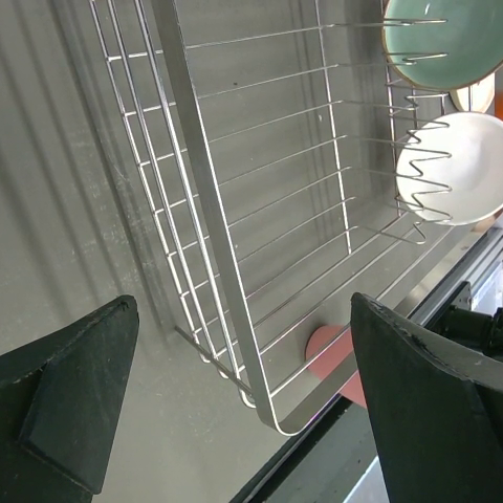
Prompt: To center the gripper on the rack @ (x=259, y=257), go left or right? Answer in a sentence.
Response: To bring the tool in line with the rack, nudge it right.

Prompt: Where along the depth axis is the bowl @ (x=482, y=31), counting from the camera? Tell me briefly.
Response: The depth of the bowl @ (x=482, y=31) is 369 millimetres.

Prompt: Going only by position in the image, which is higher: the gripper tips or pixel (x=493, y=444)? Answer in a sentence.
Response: In the image, the gripper tips appear higher than pixel (x=493, y=444).

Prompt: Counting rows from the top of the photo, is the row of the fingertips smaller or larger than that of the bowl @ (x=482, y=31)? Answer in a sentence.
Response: The row number is larger for the fingertips.

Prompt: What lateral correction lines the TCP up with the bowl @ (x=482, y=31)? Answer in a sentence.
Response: The left/right gap between the gripper fingers and the bowl @ (x=482, y=31) measures 217 millimetres to the right.

